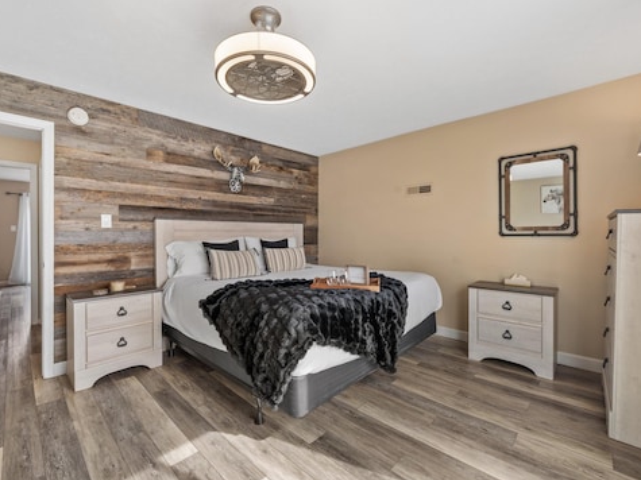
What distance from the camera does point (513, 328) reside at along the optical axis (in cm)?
273

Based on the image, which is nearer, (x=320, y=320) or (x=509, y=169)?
(x=320, y=320)

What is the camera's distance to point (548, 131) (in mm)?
2940

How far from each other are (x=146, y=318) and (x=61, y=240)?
0.96m

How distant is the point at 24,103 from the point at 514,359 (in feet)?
14.8

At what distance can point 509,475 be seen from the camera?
155 centimetres

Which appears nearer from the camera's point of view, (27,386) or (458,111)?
(27,386)

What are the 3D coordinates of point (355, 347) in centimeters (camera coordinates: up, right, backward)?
(-70, 23, -208)

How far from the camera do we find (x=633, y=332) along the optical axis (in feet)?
5.78

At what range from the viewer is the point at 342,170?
15.2 ft

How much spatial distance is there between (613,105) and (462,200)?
1358 mm

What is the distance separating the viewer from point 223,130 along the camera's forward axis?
3.70m

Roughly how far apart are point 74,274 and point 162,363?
1.08m

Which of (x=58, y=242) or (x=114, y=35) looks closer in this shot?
(x=114, y=35)

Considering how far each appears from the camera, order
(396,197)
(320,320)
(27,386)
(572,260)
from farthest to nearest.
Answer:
(396,197)
(572,260)
(27,386)
(320,320)

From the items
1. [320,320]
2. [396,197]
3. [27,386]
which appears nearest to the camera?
[320,320]

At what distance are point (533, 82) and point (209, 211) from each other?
3.34 metres

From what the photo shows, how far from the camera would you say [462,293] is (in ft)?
11.3

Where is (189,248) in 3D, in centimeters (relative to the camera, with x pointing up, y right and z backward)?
(-9, -135, -321)

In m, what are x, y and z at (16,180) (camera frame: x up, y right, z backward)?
(1.30, -6.56, -6.70)

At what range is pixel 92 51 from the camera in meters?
2.10

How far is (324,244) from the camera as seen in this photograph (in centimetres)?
492

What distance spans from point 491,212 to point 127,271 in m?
3.65
